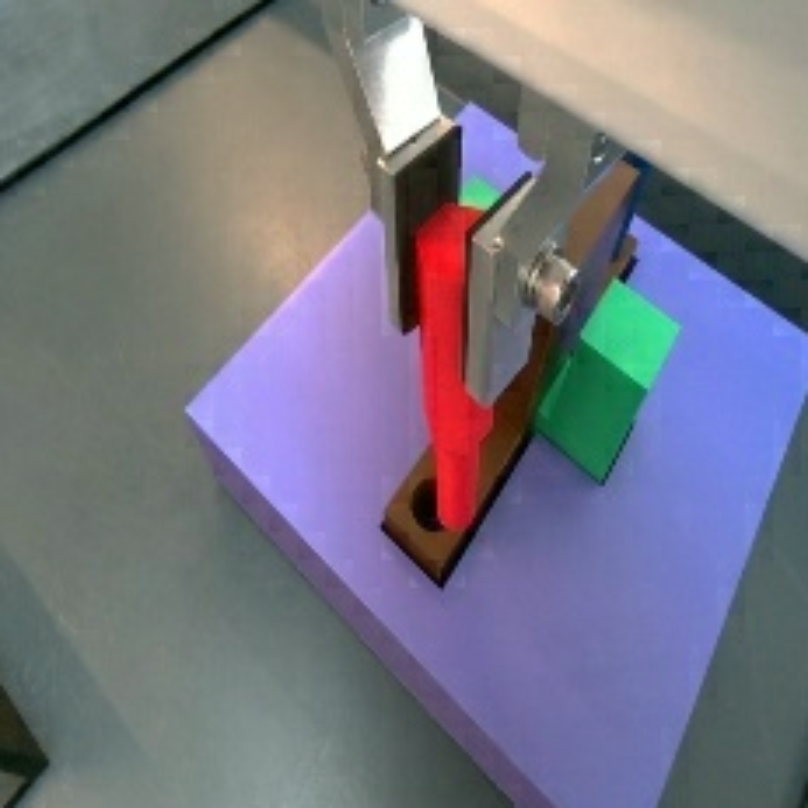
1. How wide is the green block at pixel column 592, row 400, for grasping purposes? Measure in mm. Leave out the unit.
29
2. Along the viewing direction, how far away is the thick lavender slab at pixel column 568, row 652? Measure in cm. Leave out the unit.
22
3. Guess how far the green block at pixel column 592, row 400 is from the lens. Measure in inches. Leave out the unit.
9
